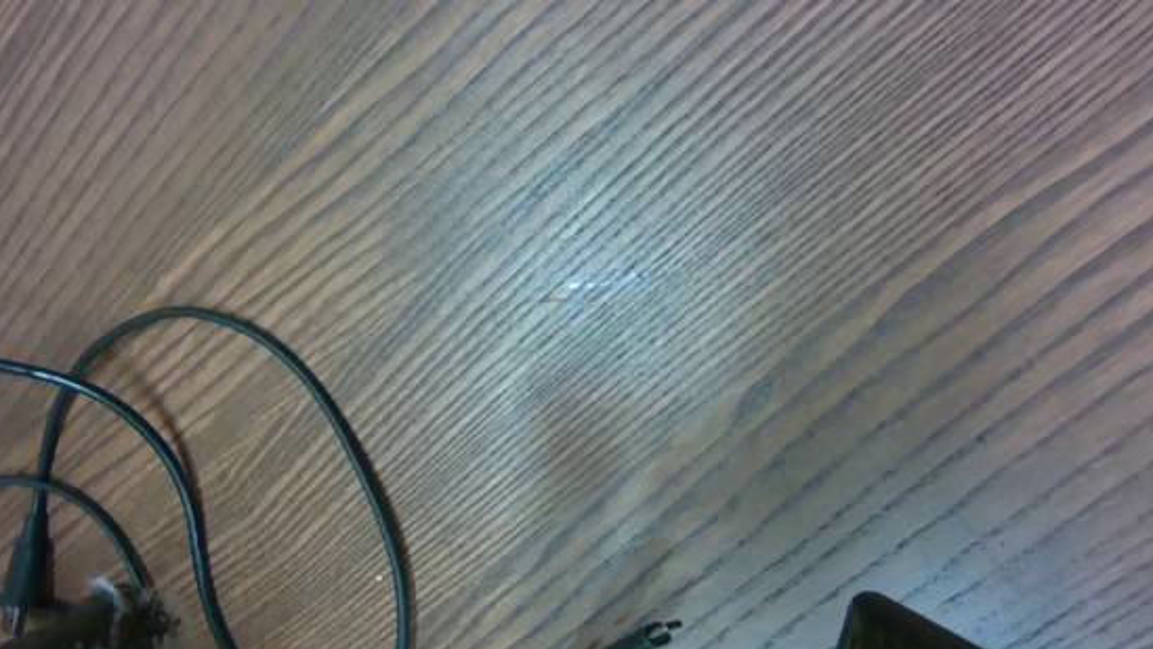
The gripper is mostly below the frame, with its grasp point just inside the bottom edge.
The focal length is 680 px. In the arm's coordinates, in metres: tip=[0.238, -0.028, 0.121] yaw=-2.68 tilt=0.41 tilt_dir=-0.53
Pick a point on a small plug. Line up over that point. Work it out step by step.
Small plug: at (650, 637)
Spot straight below the gripper: (606, 446)
Offset right in the image ~ 0.016 m
Offset up in the image ~ -0.060 m
Image right, in the arm's axes = (cos(yaw), sin(yaw)) = (cos(-2.68), sin(-2.68)) = (-0.895, -0.445)
Image up, in the arm's axes = (-sin(yaw), cos(yaw)) = (0.445, -0.895)
Move = offset right * image right + offset up * image up = 0.016 * (-0.895, -0.445) + (-0.060) * (0.445, -0.895) = (-0.041, 0.047) m
New position = tip + move = (0.238, -0.028) + (-0.041, 0.047) = (0.197, 0.019) m
Length of the move = sqrt((-0.041)**2 + 0.047**2) = 0.062 m
Lined up already (within 0.02 m)? 0.062 >= 0.02, so no
